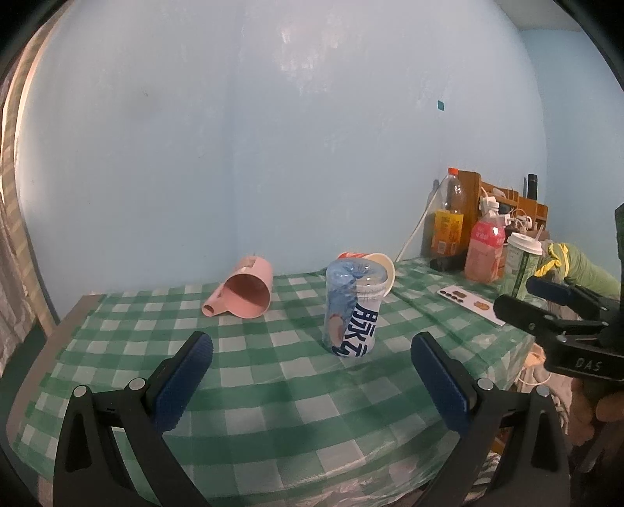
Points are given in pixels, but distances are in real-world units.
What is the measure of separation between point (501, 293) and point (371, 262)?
35.6 cm

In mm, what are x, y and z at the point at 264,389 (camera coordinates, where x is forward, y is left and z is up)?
(221, 48, -132)

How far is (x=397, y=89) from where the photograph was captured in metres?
0.47

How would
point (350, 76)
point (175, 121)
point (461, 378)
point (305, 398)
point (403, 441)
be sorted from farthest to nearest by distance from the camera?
point (350, 76) → point (175, 121) → point (305, 398) → point (403, 441) → point (461, 378)

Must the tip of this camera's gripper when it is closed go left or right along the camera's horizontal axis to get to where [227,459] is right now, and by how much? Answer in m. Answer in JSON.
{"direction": "left", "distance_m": 0.068}

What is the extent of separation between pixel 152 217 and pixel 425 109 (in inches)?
28.60

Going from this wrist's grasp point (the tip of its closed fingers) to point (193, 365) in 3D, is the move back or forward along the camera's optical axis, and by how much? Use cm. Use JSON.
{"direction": "back", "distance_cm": 4.5}

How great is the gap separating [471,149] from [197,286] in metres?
0.92

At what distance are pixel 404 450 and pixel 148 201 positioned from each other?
526mm

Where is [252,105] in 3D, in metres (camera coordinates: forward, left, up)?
(0.382, 0.112, 0.303)

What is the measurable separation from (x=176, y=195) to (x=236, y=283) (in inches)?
8.08

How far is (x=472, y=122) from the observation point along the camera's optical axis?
0.60 meters

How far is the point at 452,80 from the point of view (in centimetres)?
51.9

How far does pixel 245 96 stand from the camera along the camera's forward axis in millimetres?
369

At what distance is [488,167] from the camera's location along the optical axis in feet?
2.27

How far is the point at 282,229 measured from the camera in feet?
1.60

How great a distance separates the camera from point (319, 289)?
453 millimetres

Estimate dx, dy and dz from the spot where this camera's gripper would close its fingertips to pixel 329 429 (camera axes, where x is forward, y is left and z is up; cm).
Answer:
(4.5, -1.7, -11.5)

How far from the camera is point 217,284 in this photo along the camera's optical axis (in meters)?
0.45

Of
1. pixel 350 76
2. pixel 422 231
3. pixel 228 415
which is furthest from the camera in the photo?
pixel 422 231

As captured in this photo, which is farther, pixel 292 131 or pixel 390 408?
pixel 292 131

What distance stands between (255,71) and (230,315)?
0.46 metres

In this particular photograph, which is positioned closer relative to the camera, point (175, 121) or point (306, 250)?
point (175, 121)

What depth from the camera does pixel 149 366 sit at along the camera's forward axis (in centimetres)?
22.0

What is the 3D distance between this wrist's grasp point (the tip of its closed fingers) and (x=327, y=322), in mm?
152

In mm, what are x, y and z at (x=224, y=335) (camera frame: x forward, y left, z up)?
(304, 119, -100)
